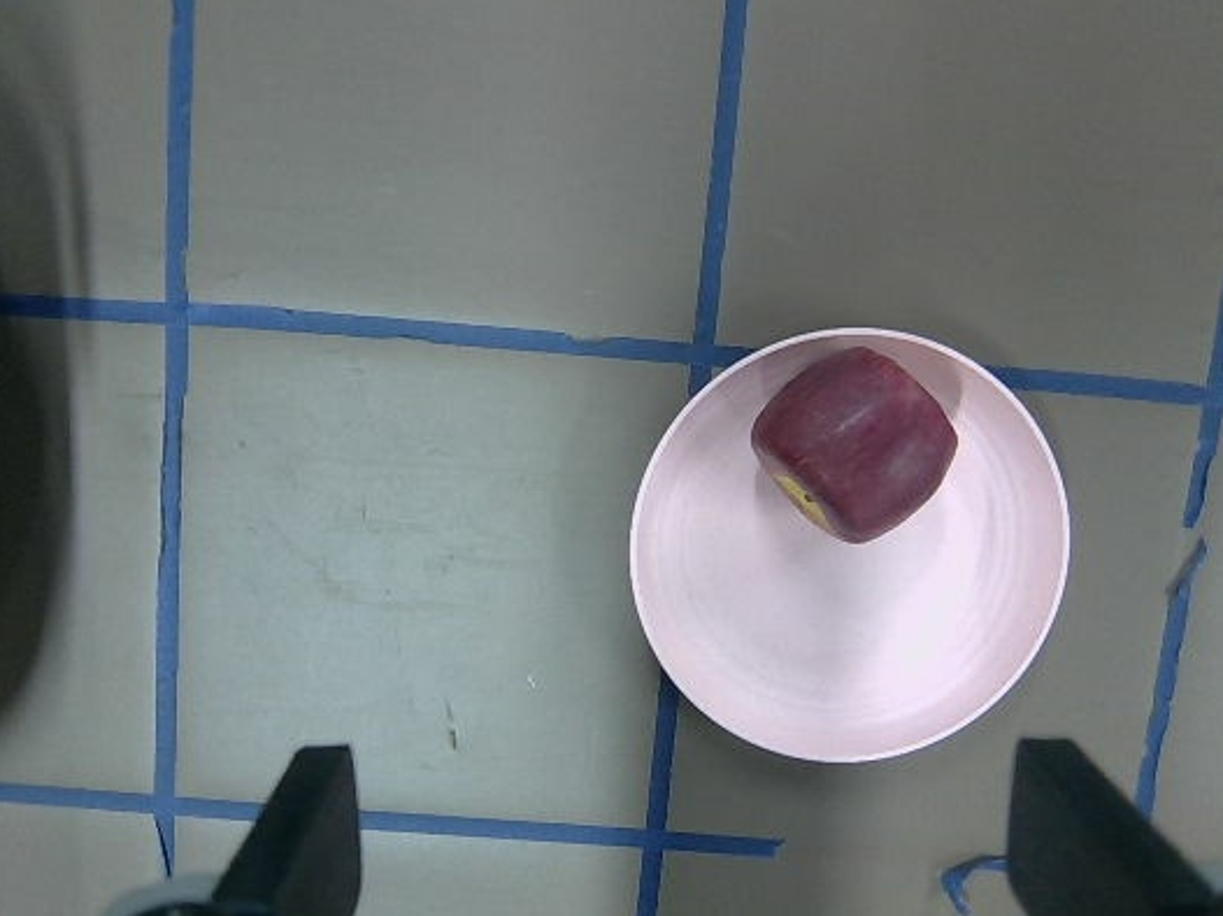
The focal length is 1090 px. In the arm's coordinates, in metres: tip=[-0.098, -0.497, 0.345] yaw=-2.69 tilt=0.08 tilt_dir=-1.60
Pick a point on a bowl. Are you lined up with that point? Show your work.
Bowl: pixel (828, 649)
Spot straight below the gripper: (618, 486)
Offset right in the picture ≈ 0.098 m
Offset up in the picture ≈ -0.079 m
Picture right, in the arm's axes = (cos(yaw), sin(yaw)) = (cos(-2.69), sin(-2.69)) = (-0.900, -0.436)
Picture up, in the arm's axes = (-sin(yaw), cos(yaw)) = (0.436, -0.900)
Move = offset right × picture right + offset up × picture up = 0.098 × (-0.900, -0.436) + (-0.079) × (0.436, -0.900) = (-0.123, 0.028) m
Target = tip + move = (-0.098, -0.497) + (-0.123, 0.028) = (-0.221, -0.469) m
Length of the move = √((-0.123)² + 0.028²) = 0.126 m
Lined up (within 0.02 m)? 0.126 ≥ 0.02, so no
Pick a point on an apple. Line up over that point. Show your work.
Apple: pixel (854, 440)
Spot straight below the gripper: (618, 486)
Offset right in the picture ≈ 0.090 m
Offset up in the picture ≈ 0.026 m
Picture right, in the arm's axes = (cos(yaw), sin(yaw)) = (cos(-2.69), sin(-2.69)) = (-0.900, -0.436)
Picture up, in the arm's axes = (-sin(yaw), cos(yaw)) = (0.436, -0.900)
Move = offset right × picture right + offset up × picture up = 0.090 × (-0.900, -0.436) + 0.026 × (0.436, -0.900) = (-0.070, -0.063) m
Target = tip + move = (-0.098, -0.497) + (-0.070, -0.063) = (-0.168, -0.560) m
Length of the move = √((-0.070)² + (-0.063)²) = 0.094 m
Lined up before the move (within 0.02 m)? 0.094 ≥ 0.02, so no
